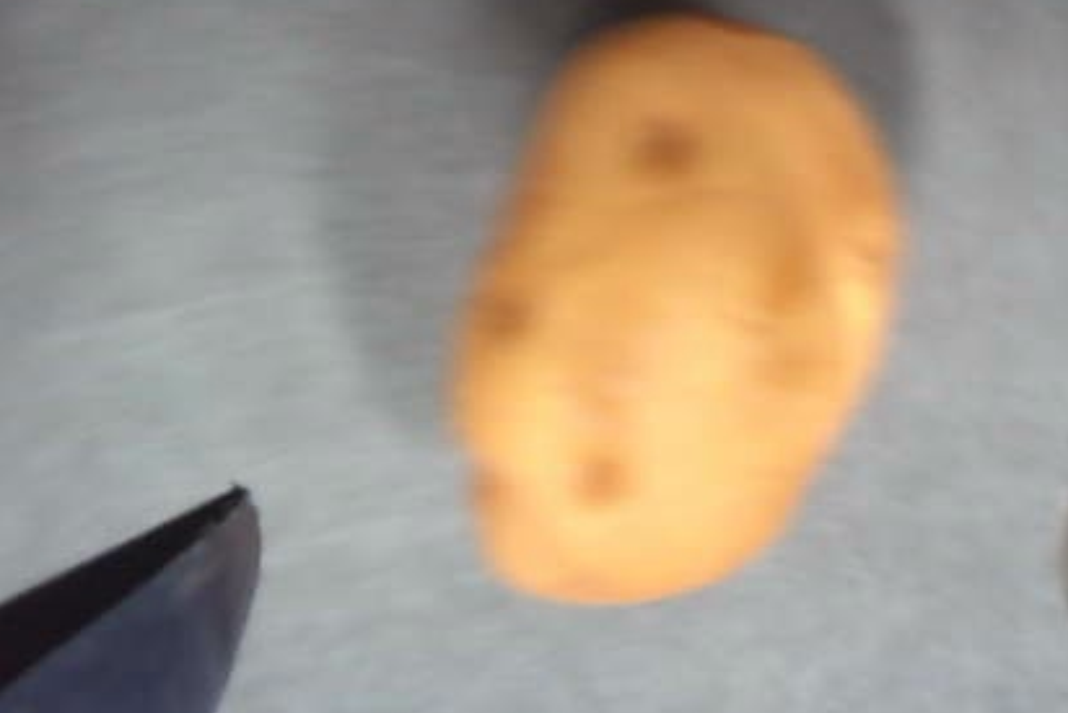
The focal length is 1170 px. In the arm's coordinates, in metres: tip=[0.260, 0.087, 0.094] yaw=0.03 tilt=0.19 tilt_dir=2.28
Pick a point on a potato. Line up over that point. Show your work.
Potato: at (677, 304)
Spot straight below the gripper: (715, 398)
Error right in the image ≈ -0.006 m
Error up in the image ≈ 0.015 m
Image right, in the arm's axes = (cos(yaw), sin(yaw)) = (cos(0.03), sin(0.03)) = (1.000, 0.030)
Image up, in the arm's axes = (-sin(yaw), cos(yaw)) = (-0.030, 1.000)
Move = error right × image right + error up × image up = -0.006 × (1.000, 0.030) + 0.015 × (-0.030, 1.000) = (-0.006, 0.015) m
New position = tip + move = (0.260, 0.087) + (-0.006, 0.015) = (0.254, 0.102) m
Length of the move = √((-0.006)² + 0.015²) = 0.016 m
Lined up to begin with (within 0.02 m)? 0.016 < 0.02, so yes
